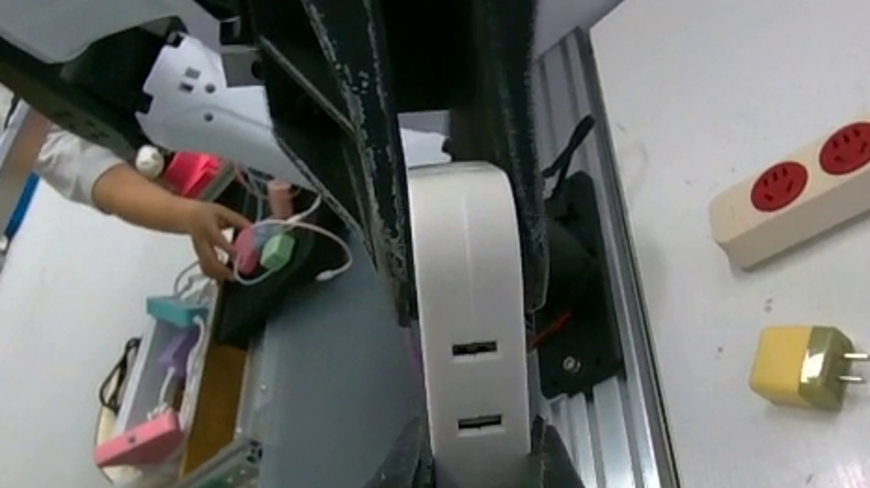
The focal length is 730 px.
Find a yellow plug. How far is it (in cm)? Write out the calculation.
Position in the image: (802, 364)
Endpoints: (805, 407), (814, 325)
Span in pixels = √((814 − 805)² + (407 − 325)²) = 82 px
Physical span ≈ 4.5 cm
Distance from the camera = focal length × physical span ÷ span in pixels = 730 × 4.5 ÷ 82 = 40.1 cm
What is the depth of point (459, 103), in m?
0.16
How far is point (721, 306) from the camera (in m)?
0.48
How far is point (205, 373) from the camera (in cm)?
125.6
